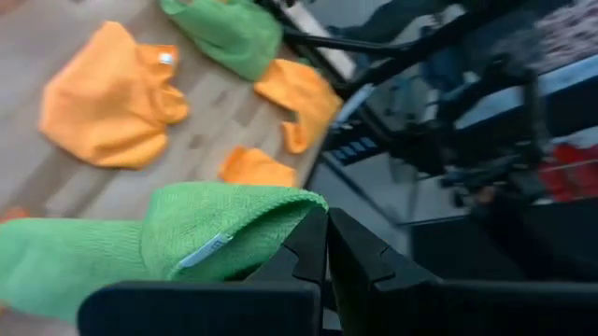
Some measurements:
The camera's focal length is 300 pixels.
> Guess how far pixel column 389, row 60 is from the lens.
30 inches
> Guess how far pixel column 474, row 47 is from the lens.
117 inches
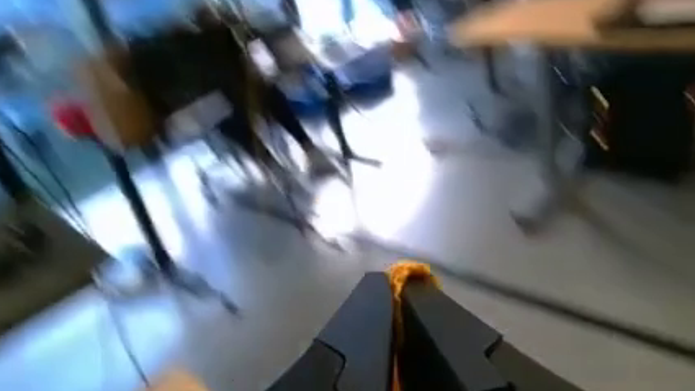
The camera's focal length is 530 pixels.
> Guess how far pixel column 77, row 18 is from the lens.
128 inches
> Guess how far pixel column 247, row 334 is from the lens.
87 inches
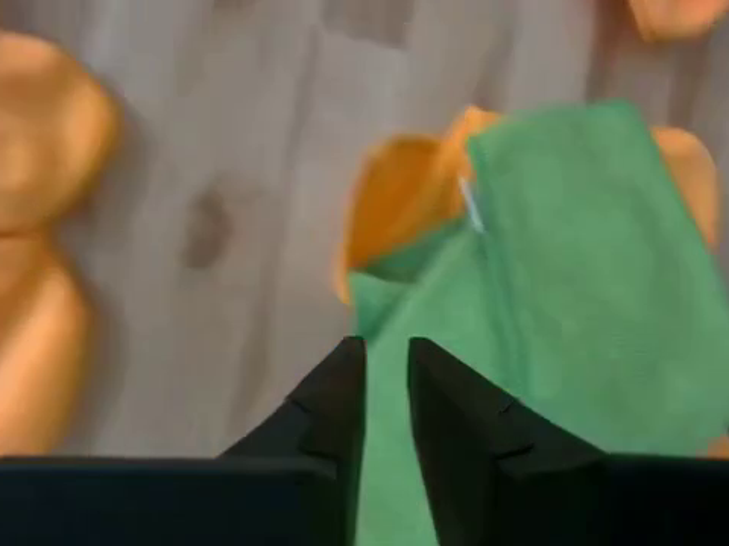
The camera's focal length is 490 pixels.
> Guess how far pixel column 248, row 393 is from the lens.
8 inches
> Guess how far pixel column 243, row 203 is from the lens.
8 inches
